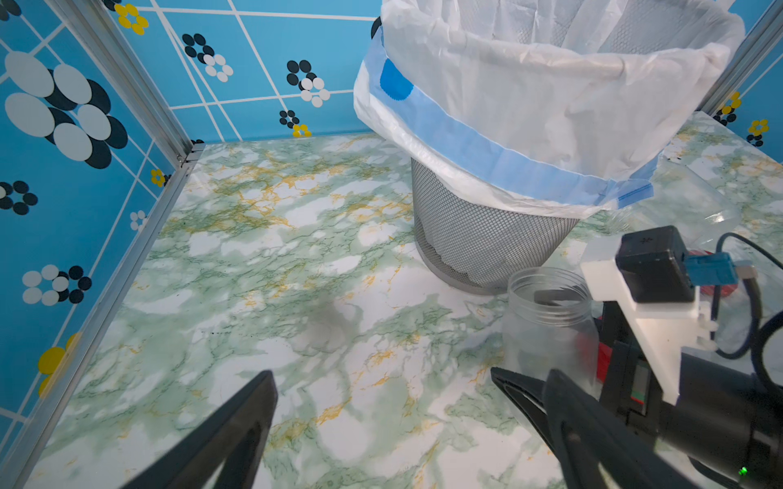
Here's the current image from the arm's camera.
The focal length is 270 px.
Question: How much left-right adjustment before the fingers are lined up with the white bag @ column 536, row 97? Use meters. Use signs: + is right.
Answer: 0.071

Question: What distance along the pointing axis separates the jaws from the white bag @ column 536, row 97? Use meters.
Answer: 0.099

